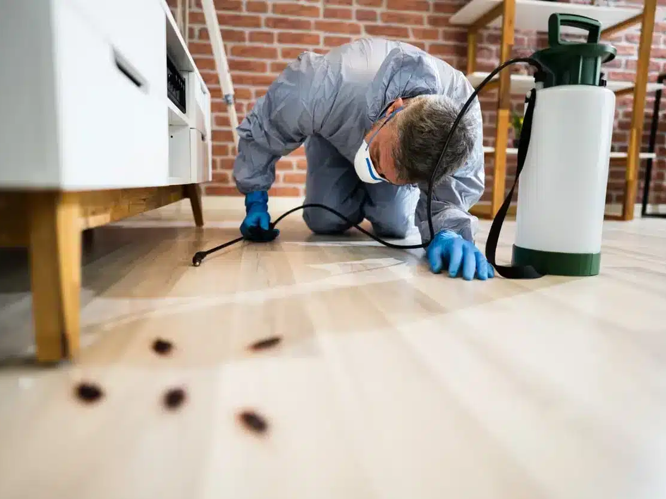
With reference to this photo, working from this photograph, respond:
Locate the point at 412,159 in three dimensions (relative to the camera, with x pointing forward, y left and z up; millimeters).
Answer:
(1062, -172, 195)

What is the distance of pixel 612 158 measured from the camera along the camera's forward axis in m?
3.23

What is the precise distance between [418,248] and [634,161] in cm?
219

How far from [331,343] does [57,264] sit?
1.10 ft

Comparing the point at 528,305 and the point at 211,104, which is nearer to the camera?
the point at 528,305

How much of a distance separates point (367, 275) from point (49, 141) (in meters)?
0.72

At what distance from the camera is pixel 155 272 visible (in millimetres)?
1081

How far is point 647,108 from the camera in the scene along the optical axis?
3467 millimetres

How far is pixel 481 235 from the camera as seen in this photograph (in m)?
1.99

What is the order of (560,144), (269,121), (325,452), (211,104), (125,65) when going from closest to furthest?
(325,452)
(125,65)
(560,144)
(269,121)
(211,104)

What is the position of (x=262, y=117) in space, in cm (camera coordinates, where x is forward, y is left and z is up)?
(159, 23, 43)

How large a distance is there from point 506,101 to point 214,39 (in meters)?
1.57

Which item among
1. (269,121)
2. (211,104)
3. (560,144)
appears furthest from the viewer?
(211,104)

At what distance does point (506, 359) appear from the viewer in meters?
0.60

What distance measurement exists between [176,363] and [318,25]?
292cm

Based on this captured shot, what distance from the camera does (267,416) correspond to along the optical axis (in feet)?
1.50

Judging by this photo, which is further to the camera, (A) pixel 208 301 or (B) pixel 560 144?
(B) pixel 560 144

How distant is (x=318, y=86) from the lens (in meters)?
1.44

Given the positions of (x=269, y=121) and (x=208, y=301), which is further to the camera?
(x=269, y=121)

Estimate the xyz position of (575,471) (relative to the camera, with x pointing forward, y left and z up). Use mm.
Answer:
(383, -190, -174)

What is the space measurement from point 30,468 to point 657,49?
4.19 metres

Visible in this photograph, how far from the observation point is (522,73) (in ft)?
10.4

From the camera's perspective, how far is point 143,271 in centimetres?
109
